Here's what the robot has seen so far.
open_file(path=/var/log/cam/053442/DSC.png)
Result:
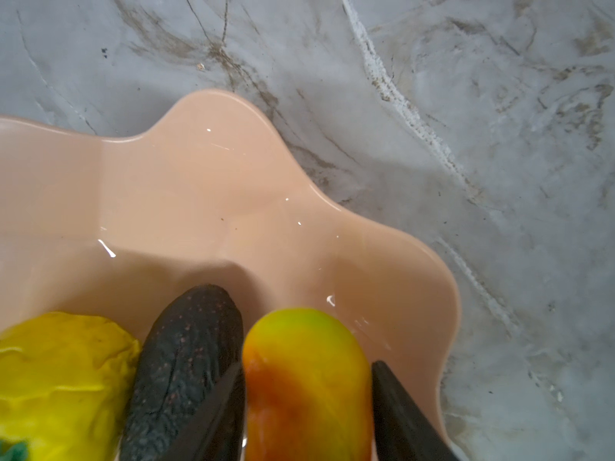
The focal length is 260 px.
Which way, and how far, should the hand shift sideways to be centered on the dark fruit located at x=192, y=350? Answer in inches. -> left 1.8 inches
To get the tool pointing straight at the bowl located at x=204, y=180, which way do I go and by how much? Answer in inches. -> left 1.7 inches / up 2.1 inches
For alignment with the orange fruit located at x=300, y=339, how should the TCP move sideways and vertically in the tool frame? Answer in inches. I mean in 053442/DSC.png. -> left 0.1 inches / up 0.8 inches
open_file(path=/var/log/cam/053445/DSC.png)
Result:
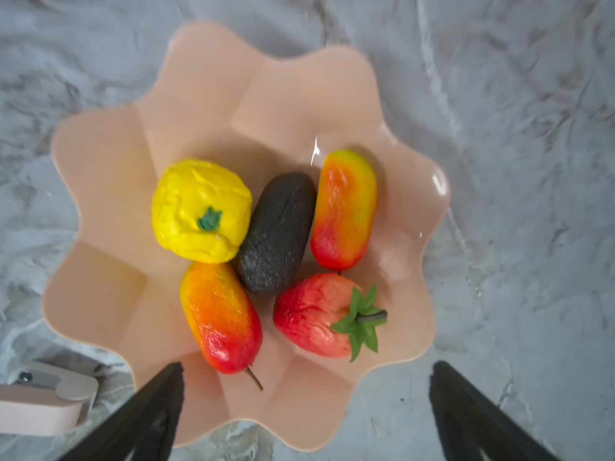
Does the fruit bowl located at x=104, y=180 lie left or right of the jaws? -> left
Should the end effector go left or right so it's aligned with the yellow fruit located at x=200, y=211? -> left
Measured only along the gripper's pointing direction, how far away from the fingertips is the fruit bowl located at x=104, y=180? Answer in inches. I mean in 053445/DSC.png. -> 4.0 inches
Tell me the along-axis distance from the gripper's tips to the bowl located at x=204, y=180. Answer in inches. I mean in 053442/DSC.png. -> 2.0 inches
